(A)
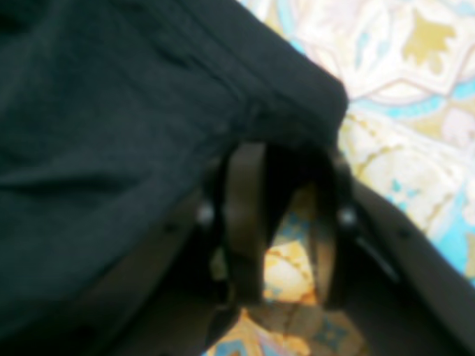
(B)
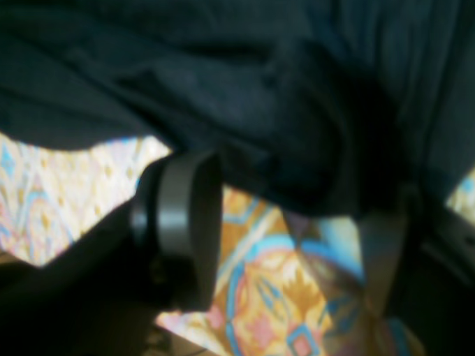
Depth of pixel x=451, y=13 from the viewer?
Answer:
Close to 3.5 inches.
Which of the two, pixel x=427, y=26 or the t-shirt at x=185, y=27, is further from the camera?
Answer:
The t-shirt at x=185, y=27 is farther.
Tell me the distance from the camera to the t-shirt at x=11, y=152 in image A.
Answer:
Roughly 6.9 inches.
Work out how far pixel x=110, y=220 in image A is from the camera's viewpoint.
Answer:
About 6.2 inches from the camera.
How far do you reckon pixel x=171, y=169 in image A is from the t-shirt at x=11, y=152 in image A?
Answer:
I get 3.0 inches.
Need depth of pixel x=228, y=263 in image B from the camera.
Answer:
Somewhere near 6.3 inches.
